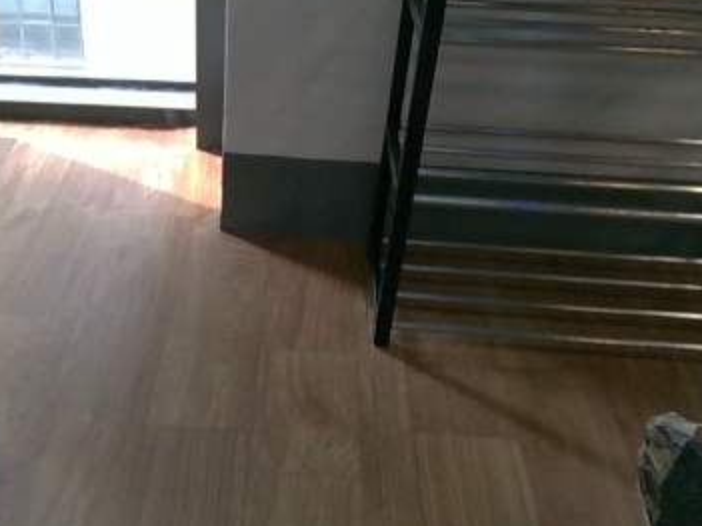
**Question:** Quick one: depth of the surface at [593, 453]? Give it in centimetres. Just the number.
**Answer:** 81.0

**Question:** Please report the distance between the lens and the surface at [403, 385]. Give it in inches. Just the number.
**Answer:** 33.8

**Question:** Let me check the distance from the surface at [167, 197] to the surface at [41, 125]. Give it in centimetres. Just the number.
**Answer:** 36.6

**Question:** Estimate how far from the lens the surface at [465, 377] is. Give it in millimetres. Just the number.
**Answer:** 878

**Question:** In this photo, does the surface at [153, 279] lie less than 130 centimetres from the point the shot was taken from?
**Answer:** yep

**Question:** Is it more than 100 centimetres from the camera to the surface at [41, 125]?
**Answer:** yep

